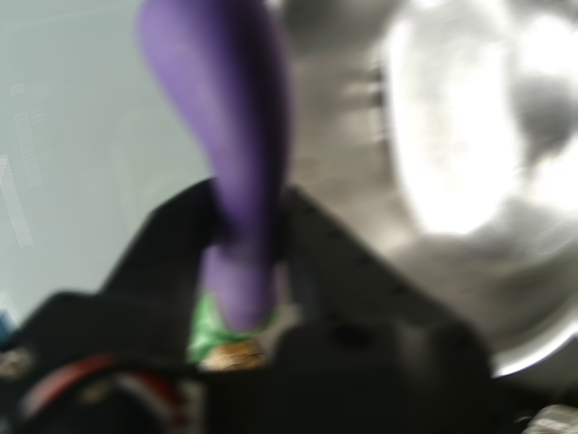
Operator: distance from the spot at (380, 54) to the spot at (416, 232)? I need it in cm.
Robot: 13 centimetres
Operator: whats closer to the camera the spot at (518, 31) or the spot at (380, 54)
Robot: the spot at (518, 31)
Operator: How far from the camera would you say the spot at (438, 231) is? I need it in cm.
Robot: 25 centimetres
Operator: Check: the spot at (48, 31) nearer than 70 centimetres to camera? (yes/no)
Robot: yes
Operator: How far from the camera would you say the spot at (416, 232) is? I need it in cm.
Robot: 26 centimetres
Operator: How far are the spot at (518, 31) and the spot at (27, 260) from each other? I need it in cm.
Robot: 52 centimetres
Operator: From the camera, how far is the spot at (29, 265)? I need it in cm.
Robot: 39 centimetres
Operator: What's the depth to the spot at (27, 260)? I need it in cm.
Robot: 39 centimetres
